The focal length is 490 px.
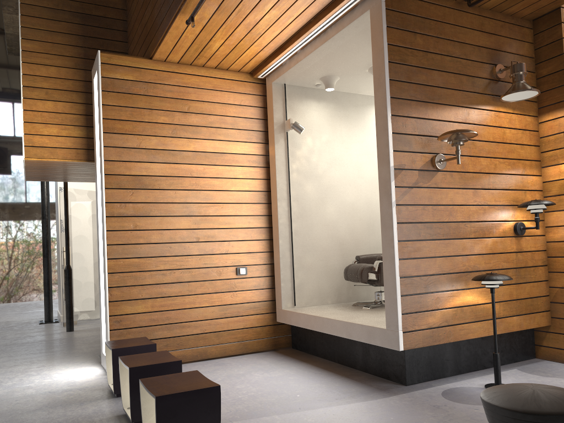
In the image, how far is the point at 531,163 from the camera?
4318 millimetres

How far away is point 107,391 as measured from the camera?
13.2 ft

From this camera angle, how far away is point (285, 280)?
5.24m

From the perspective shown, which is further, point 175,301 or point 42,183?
point 42,183

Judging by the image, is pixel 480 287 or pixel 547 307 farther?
pixel 547 307

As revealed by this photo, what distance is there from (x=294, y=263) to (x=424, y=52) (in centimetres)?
249

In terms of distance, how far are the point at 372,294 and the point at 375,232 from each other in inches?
29.2

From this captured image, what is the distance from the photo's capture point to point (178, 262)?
16.1 feet

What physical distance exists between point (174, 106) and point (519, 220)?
3.45m

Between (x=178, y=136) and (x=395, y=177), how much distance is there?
241 centimetres

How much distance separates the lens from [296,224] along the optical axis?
17.5 feet

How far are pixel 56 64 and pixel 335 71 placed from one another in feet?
10.5

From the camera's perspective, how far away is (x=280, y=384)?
3983 mm

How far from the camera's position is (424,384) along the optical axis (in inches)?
150

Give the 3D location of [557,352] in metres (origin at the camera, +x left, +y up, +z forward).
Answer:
(-2.42, -1.03, 4.29)

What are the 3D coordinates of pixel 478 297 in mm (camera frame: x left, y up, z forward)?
(-1590, -495, 3939)

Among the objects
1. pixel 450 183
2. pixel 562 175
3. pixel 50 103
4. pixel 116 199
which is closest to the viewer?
pixel 450 183

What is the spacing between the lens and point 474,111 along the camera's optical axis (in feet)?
13.2

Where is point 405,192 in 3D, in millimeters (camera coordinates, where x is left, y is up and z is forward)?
(-919, 324, 3643)

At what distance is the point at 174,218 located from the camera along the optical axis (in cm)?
491

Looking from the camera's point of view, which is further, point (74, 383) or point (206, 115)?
point (206, 115)

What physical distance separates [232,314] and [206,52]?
266 cm

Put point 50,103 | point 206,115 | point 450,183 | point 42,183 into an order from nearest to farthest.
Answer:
point 450,183
point 206,115
point 50,103
point 42,183
